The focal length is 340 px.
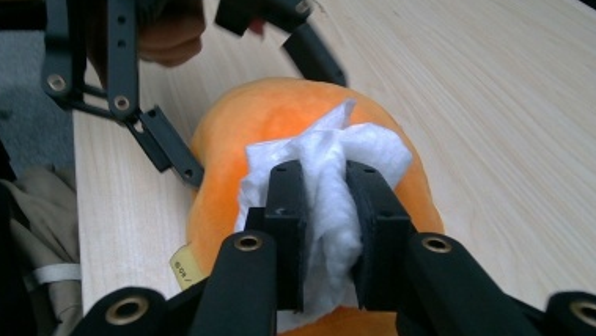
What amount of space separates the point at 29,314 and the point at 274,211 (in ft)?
0.913

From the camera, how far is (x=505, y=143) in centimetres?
28.3

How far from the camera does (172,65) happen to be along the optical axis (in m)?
0.216

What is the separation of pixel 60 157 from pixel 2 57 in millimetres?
633

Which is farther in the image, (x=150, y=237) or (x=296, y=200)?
(x=150, y=237)

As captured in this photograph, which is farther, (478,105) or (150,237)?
(478,105)

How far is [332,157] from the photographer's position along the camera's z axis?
98 mm

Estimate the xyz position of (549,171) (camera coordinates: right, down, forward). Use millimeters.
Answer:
(194, 3, 269)

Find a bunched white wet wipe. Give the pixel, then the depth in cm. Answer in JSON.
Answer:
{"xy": [324, 187], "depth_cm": 9.0}

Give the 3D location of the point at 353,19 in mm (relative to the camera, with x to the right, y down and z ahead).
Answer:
(61, -165, 377)

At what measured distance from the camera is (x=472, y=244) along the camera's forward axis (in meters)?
0.226

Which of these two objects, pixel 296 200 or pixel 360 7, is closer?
pixel 296 200

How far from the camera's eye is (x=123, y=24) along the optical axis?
5.42 inches

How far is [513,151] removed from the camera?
10.96 inches

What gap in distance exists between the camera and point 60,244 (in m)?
0.299

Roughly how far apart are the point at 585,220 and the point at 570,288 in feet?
0.195

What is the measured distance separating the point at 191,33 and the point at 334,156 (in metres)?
0.140

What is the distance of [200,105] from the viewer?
0.281 metres
